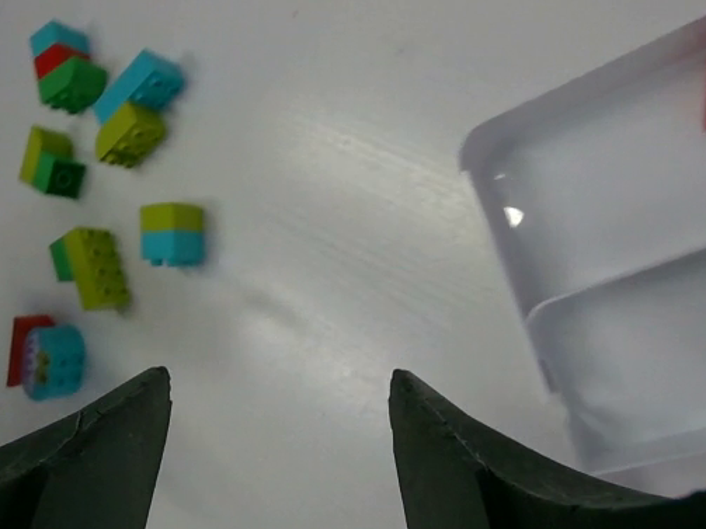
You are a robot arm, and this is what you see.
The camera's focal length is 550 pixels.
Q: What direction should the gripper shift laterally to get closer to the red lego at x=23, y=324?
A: left
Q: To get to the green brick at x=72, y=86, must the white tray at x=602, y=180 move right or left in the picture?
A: left
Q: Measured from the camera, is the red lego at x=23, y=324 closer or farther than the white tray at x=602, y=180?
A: farther
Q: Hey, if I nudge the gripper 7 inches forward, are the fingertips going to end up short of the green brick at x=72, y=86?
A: yep
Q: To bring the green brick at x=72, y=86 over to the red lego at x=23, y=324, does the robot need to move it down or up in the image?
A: down
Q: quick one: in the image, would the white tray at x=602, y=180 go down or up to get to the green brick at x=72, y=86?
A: up
